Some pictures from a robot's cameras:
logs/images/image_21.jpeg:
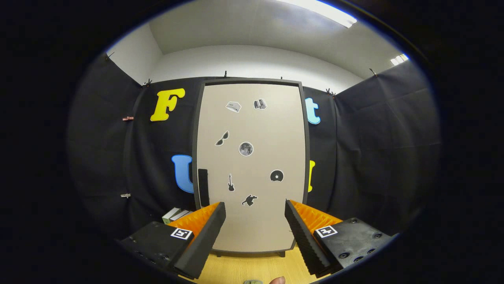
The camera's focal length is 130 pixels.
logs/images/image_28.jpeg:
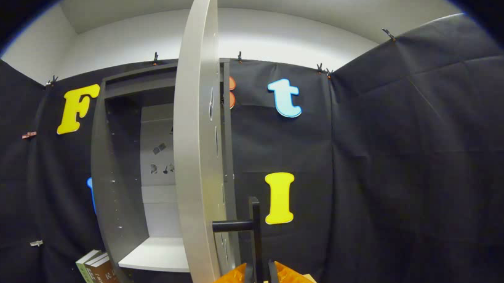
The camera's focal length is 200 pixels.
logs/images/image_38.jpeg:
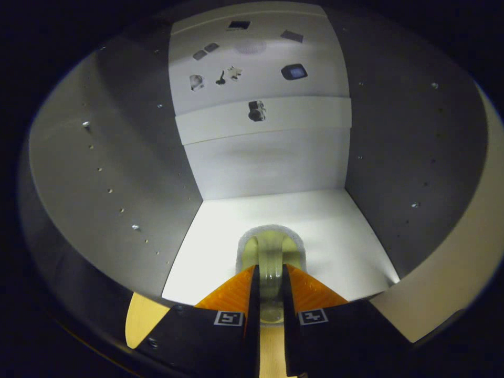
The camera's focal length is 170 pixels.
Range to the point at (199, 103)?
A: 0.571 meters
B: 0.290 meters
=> B: 0.290 meters
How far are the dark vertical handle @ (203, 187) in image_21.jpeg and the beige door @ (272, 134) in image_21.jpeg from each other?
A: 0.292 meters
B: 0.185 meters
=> A: 0.292 meters
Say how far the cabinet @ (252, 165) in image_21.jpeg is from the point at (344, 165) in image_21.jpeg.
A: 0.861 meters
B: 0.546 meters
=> A: 0.861 meters
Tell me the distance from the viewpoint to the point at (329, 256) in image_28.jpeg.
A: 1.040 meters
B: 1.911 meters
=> A: 1.040 meters
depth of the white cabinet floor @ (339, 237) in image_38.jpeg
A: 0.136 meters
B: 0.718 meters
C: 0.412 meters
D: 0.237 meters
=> D: 0.237 meters
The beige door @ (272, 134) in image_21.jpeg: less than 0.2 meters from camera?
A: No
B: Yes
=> A: No
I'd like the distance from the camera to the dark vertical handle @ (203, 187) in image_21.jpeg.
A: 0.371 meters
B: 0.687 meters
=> A: 0.371 meters
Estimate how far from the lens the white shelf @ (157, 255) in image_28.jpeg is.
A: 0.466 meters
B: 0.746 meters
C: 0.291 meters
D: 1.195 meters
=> A: 0.466 meters
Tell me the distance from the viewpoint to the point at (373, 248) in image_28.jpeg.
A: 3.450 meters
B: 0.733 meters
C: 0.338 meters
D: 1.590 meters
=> B: 0.733 meters
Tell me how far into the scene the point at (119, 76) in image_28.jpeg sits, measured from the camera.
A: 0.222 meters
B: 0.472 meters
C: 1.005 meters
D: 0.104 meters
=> B: 0.472 meters
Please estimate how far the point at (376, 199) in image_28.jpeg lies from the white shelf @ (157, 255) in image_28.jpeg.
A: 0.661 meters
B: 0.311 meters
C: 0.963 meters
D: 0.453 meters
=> C: 0.963 meters
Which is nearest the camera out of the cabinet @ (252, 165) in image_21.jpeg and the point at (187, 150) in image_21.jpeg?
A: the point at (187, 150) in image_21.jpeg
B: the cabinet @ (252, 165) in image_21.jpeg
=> B: the cabinet @ (252, 165) in image_21.jpeg
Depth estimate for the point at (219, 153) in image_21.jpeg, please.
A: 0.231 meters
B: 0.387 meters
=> B: 0.387 meters
